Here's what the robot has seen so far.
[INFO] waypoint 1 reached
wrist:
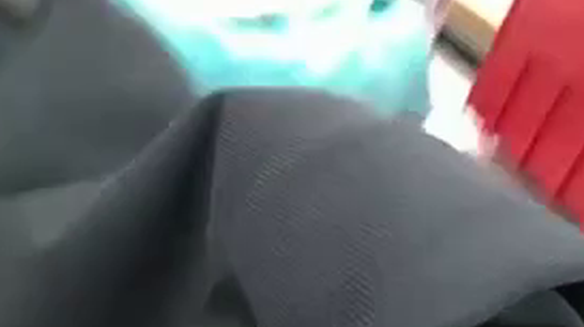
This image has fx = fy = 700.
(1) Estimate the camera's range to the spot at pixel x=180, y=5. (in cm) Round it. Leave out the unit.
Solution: 39
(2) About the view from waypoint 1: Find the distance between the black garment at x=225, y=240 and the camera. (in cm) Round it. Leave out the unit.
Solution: 9
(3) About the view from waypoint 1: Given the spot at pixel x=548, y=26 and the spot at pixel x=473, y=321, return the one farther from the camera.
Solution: spot at pixel x=548, y=26
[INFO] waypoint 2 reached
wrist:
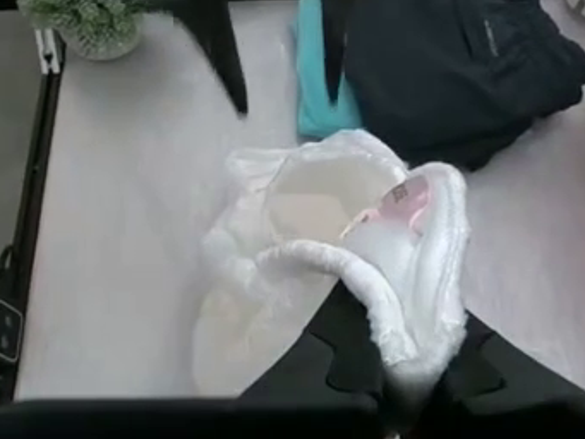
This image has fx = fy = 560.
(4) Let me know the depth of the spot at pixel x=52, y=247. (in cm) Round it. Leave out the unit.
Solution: 54
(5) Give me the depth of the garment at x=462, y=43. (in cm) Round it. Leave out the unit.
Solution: 57
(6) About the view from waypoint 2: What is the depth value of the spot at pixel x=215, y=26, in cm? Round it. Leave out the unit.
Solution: 32
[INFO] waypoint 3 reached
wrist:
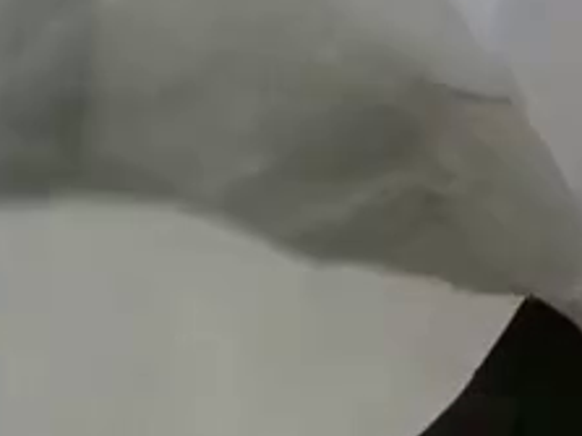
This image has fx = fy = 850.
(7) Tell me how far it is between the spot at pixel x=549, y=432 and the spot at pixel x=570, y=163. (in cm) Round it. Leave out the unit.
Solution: 20
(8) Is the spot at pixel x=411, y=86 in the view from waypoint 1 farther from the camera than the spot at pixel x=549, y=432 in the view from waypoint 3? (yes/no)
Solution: Yes
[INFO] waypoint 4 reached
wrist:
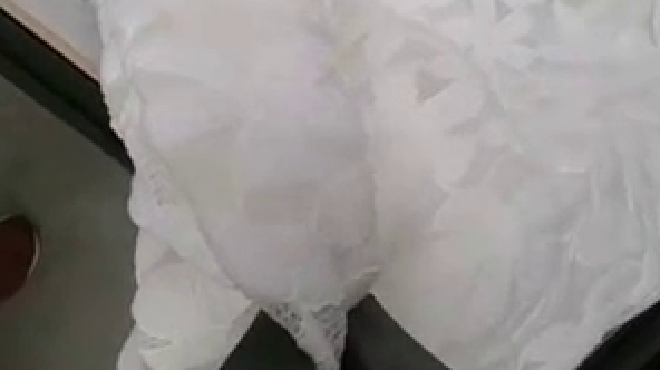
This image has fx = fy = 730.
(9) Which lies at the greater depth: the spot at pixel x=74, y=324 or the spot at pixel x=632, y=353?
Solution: spot at pixel x=74, y=324
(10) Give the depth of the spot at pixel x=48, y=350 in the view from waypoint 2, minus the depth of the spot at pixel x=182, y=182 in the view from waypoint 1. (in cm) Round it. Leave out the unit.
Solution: 39
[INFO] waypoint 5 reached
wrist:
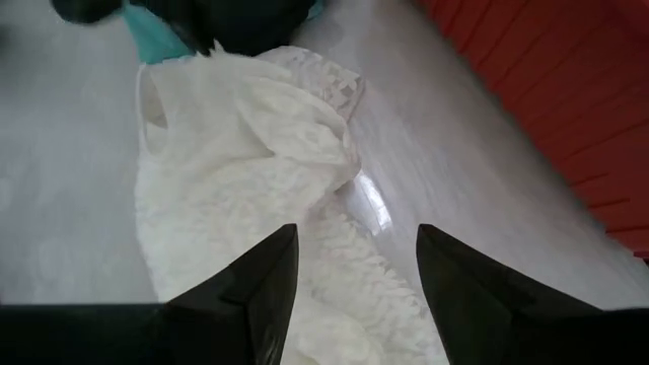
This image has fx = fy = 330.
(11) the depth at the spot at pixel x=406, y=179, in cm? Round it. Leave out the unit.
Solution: 41
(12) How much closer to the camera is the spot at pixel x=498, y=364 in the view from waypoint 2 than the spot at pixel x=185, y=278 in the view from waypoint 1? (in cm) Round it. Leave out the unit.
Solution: 4
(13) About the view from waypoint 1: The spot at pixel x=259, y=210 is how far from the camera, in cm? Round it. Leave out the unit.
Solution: 9
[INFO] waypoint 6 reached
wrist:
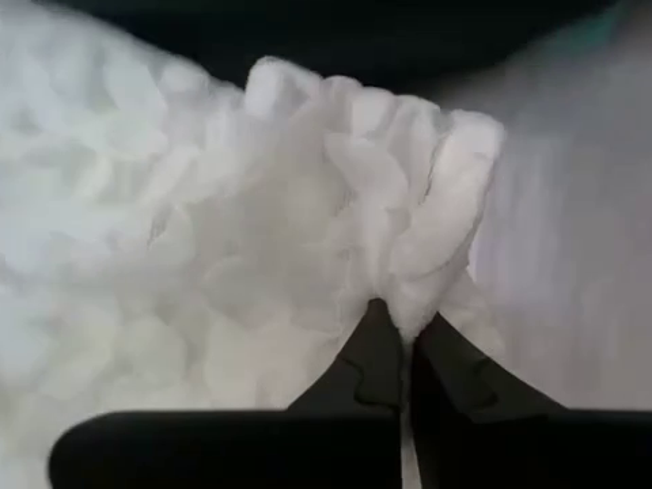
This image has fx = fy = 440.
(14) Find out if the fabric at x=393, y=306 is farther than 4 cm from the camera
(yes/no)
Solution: Yes
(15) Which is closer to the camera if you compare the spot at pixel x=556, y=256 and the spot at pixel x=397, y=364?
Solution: spot at pixel x=397, y=364
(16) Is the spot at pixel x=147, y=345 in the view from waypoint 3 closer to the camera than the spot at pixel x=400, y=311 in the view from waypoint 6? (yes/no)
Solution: No
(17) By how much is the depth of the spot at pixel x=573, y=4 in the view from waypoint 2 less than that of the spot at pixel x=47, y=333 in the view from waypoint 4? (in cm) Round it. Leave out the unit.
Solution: 46
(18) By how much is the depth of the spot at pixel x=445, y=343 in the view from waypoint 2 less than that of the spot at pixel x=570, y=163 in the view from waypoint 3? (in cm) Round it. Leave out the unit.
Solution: 18
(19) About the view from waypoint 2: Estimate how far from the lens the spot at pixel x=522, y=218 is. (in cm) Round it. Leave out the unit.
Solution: 56
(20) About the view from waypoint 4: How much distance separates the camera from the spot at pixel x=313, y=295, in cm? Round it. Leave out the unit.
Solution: 10
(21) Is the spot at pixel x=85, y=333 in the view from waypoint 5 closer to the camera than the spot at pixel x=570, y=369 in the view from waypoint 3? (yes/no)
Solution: Yes
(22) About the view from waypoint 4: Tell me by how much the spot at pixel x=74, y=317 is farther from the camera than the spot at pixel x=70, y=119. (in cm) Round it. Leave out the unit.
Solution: 88
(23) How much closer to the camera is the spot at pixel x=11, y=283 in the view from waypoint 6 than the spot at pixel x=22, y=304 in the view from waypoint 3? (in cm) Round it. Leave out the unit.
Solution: 14
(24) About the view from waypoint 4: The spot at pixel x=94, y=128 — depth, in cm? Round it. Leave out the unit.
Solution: 27
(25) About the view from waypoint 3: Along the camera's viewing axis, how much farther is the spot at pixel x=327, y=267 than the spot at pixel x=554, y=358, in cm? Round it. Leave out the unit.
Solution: 20
